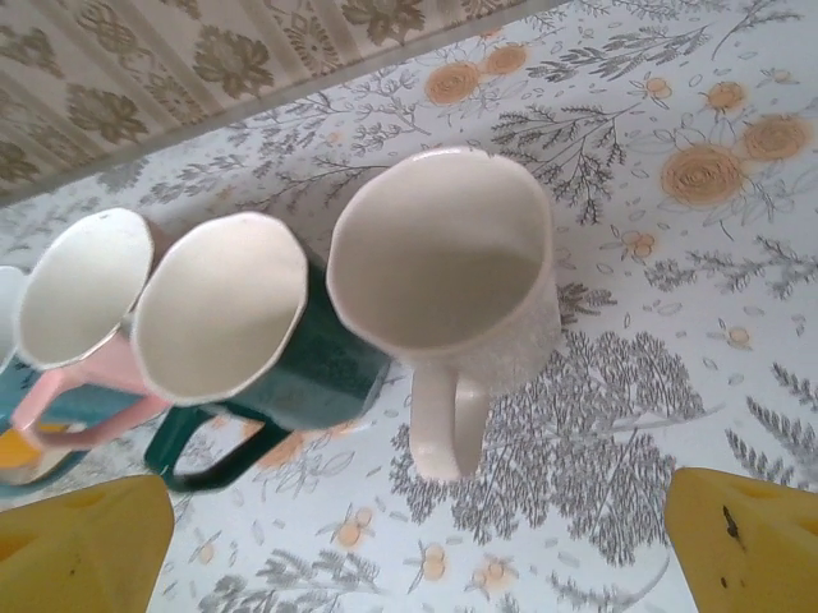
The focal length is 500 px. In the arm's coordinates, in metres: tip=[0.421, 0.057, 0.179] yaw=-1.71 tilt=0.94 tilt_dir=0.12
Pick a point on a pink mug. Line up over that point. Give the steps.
Pink mug: pixel (90, 277)
Where the gripper would land: (534, 528)
Error right in the image: about -0.201 m
Error up in the image: about 0.122 m
Image right, in the arm's axes = (cos(yaw), sin(yaw)) = (cos(-1.71), sin(-1.71)) = (-0.139, -0.990)
Image up, in the arm's axes = (-sin(yaw), cos(yaw)) = (0.990, -0.139)
Move = error right * image right + error up * image up = -0.201 * (-0.139, -0.990) + 0.122 * (0.990, -0.139) = (0.149, 0.182) m
Target = tip + move = (0.421, 0.057) + (0.149, 0.182) = (0.570, 0.239) m
Distance to move = sqrt(0.149^2 + 0.182^2) = 0.235 m
Lined up to begin with (within 0.02 m)? 0.235 >= 0.02, so no
